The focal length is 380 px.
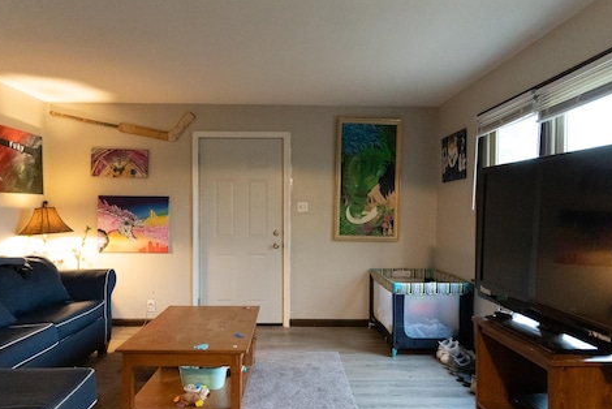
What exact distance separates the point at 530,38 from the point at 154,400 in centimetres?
314

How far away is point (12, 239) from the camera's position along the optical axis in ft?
10.7

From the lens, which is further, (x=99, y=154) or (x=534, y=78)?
(x=99, y=154)

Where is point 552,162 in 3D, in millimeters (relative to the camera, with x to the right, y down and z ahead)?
(910, -155, 1431)

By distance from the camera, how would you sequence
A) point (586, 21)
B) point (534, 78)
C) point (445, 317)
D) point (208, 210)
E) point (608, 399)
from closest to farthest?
point (608, 399) → point (586, 21) → point (534, 78) → point (445, 317) → point (208, 210)

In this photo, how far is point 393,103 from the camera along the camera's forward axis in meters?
3.85

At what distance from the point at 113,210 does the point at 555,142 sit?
3765 millimetres

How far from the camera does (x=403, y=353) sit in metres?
3.19

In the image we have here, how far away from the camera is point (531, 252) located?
151 cm

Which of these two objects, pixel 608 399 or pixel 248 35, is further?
pixel 248 35

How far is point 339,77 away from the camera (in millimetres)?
3059

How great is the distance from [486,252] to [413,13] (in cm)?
130

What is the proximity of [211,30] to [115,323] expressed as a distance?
10.2 ft

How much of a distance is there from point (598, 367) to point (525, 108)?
5.78 feet

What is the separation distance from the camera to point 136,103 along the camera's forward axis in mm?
3797

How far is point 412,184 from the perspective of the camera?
13.0 feet

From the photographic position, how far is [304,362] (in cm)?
295

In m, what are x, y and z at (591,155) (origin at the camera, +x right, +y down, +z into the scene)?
(0.93, -0.16, 1.27)

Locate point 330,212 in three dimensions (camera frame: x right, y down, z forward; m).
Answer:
(0.24, 0.09, 3.93)

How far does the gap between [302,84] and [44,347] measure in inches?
104

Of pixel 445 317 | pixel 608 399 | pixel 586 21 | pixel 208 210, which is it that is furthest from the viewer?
pixel 208 210

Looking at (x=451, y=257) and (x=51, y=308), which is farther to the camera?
(x=451, y=257)

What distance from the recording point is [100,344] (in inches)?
115
